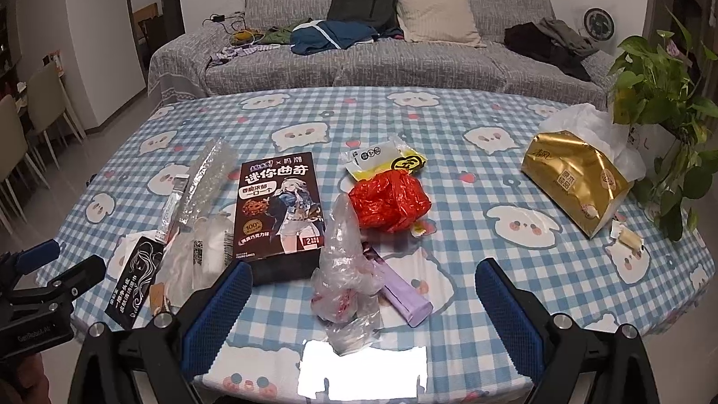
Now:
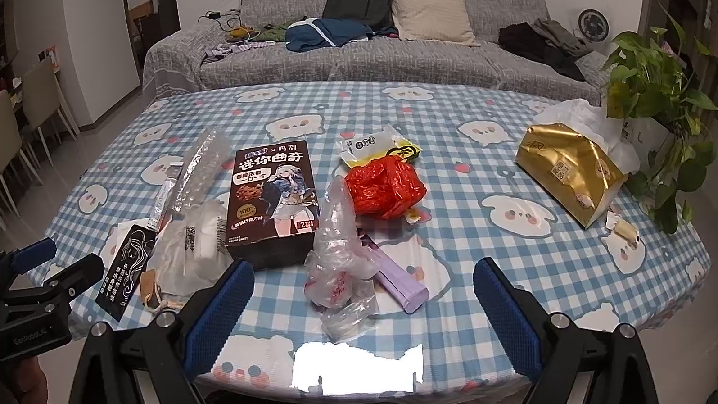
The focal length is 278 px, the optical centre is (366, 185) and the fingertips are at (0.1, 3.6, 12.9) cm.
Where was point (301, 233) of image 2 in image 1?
[307, 250]
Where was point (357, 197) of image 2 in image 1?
[362, 212]
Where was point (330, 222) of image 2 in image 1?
[335, 240]
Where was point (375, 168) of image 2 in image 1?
[380, 182]
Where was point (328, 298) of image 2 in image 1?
[334, 314]
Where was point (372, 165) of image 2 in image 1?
[377, 179]
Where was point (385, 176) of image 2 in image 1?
[389, 190]
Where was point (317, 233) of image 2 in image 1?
[323, 251]
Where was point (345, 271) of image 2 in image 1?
[350, 288]
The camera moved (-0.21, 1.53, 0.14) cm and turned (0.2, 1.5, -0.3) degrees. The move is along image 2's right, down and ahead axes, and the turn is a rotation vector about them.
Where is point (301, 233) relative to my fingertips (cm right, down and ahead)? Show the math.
In image 1: (307, 250)
Lens distortion: small
Without the rotation = (307, 250) rotated by (-0.2, -1.5, 0.3) degrees = (299, 251)
Disparity in y = 251 - 233 = 18 px
Pixels from centre = 251 - 185 = 66 px
Depth = (focal length · move down - pixels from centre · move ahead) / disparity = (278 · 1.53 - 66 · 0.14) / 18 = (425.34 - 9.24) / 18 = 416.1 / 18 = 23.1 cm
Right of the camera = (x - centre x) · depth / focal length = (301 - 366) · 23.1 / 278 = -5.4 cm
Down from the camera = (y - centre y) · depth / focal length = (233 - 185) · 23.1 / 278 = 4.0 cm
Offset = (right, down, depth) - fingertips = (-5.4, 4.0, 23.1) - (0.1, 3.6, 12.9) = (-5.5, 0.4, 10.2) cm
Between the fingers? no
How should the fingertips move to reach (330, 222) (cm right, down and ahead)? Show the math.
In image 1: (335, 240)
Lens distortion: small
Without the rotation = (335, 240) rotated by (-0.2, -1.5, 0.3) degrees = (327, 241)
Disparity in y = 241 - 222 = 19 px
Pixels from centre = 241 - 185 = 56 px
Depth = (focal length · move down - pixels from centre · move ahead) / disparity = (278 · 1.53 - 56 · 0.14) / 19 = (425.34 - 7.84) / 19 = 417.5 / 19 = 22.0 cm
Right of the camera = (x - centre x) · depth / focal length = (330 - 366) · 22.0 / 278 = -2.8 cm
Down from the camera = (y - centre y) · depth / focal length = (222 - 185) · 22.0 / 278 = 2.9 cm
Offset = (right, down, depth) - fingertips = (-2.8, 2.9, 22.0) - (0.1, 3.6, 12.9) = (-2.9, -0.7, 9.1) cm
Between the fingers? no
